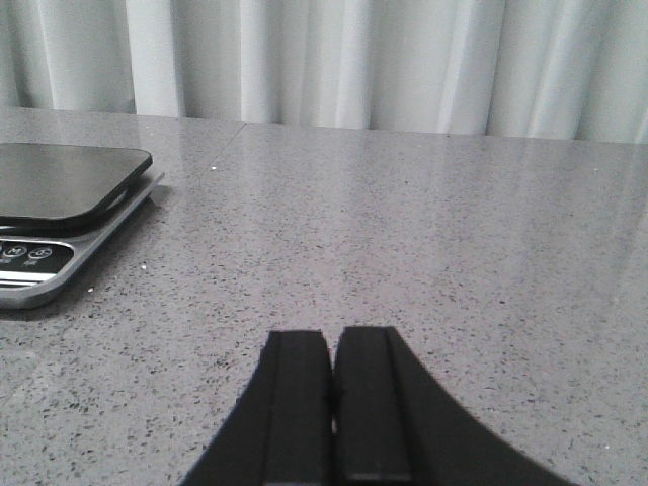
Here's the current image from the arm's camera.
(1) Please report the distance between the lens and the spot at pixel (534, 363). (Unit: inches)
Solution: Around 10.1 inches.
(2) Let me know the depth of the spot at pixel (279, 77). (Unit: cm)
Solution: 69.1 centimetres.
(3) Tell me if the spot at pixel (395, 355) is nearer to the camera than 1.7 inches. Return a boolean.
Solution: false
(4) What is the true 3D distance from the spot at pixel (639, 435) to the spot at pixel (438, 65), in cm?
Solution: Close to 55.7 centimetres.
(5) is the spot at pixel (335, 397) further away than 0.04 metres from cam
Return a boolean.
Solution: true
